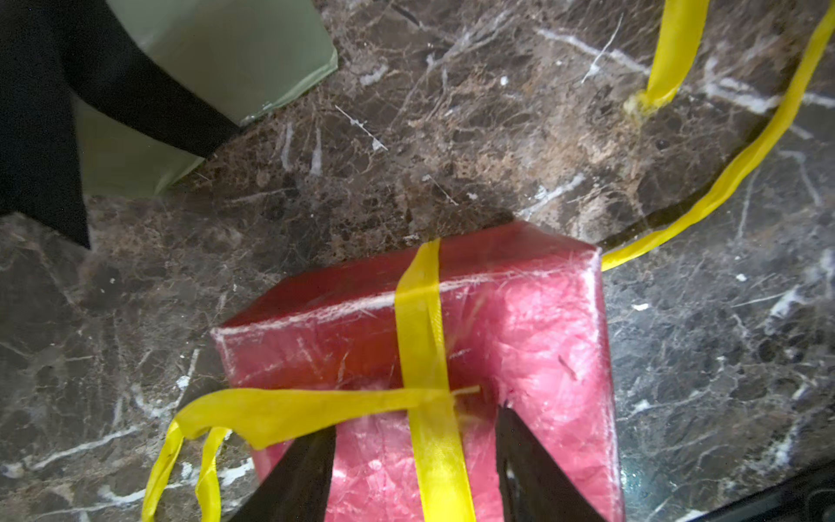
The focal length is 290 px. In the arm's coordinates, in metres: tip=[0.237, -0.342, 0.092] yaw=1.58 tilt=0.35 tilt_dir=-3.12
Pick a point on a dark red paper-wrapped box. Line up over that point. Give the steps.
Dark red paper-wrapped box: pixel (314, 338)
Spot straight below the gripper: (413, 421)
Gap right in the image ≈ -0.032 m
Gap up in the image ≈ 0.027 m
Image right, in the arm's axes = (cos(yaw), sin(yaw)) = (cos(1.58), sin(1.58)) = (-0.009, 1.000)
Image up, in the arm's axes = (-sin(yaw), cos(yaw)) = (-1.000, -0.009)
Move = gap right × image right + gap up × image up = -0.032 × (-0.009, 1.000) + 0.027 × (-1.000, -0.009) = (-0.027, -0.032) m
Goal = tip + move = (0.237, -0.342) + (-0.027, -0.032) = (0.210, -0.374) m
Length of the move = √((-0.027)² + (-0.032)²) = 0.042 m
Lined up to begin with (within 0.02 m)? 0.042 ≥ 0.02, so no
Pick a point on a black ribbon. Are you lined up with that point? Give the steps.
Black ribbon: pixel (68, 46)
Spot straight below the gripper: (413, 421)
Gap right in the image ≈ -0.101 m
Gap up in the image ≈ 0.111 m
Image right, in the arm's axes = (cos(yaw), sin(yaw)) = (cos(1.58), sin(1.58)) = (-0.009, 1.000)
Image up, in the arm's axes = (-sin(yaw), cos(yaw)) = (-1.000, -0.009)
Move = gap right × image right + gap up × image up = -0.101 × (-0.009, 1.000) + 0.111 × (-1.000, -0.009) = (-0.110, -0.102) m
Goal = tip + move = (0.237, -0.342) + (-0.110, -0.102) = (0.127, -0.444) m
Length of the move = √((-0.110)² + (-0.102)²) = 0.150 m
Lined up (within 0.02 m)? 0.150 ≥ 0.02, so no
